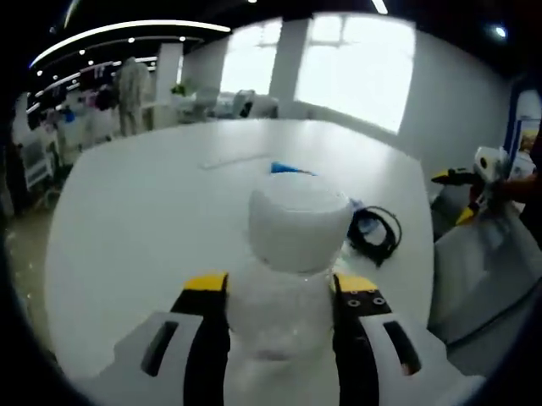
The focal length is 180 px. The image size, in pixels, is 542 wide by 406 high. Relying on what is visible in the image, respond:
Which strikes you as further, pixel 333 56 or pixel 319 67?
pixel 319 67

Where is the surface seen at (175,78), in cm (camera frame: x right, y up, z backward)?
(-301.5, 357.9, -374.7)

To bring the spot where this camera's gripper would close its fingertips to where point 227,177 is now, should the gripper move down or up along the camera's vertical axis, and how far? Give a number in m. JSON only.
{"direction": "up", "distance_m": 0.104}

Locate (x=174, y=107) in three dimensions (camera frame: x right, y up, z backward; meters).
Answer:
(-1.725, 1.523, -2.331)

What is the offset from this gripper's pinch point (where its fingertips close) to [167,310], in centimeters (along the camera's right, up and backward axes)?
(-12.0, -7.3, -1.8)

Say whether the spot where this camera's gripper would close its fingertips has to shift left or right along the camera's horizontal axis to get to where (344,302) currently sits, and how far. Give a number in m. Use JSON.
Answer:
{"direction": "right", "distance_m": 0.033}

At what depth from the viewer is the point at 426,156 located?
1.68 m

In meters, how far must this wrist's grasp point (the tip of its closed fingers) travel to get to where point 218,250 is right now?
0.14

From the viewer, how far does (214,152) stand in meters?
0.54

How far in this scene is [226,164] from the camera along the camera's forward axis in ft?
1.55

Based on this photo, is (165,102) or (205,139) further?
(165,102)

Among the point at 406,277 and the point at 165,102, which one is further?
the point at 165,102

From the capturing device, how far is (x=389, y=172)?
28.60 inches

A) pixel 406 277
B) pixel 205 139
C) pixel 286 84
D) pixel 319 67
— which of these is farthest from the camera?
pixel 286 84

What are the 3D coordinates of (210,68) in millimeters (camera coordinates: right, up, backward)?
(-1892, 3683, -3769)

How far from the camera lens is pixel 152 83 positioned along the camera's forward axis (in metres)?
3.44

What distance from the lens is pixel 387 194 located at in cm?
50.2

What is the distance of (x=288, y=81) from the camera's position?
2.67m

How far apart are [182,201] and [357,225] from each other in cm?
32.8

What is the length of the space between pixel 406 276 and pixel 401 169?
84.0 centimetres

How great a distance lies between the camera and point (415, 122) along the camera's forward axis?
1.64 meters

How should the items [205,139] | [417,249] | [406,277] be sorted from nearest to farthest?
[406,277]
[417,249]
[205,139]

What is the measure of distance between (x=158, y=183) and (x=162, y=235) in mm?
171

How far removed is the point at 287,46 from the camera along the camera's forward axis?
2.35 m

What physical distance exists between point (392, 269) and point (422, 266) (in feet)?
0.29

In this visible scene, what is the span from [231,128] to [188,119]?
2095mm

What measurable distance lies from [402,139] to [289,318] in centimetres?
255.1
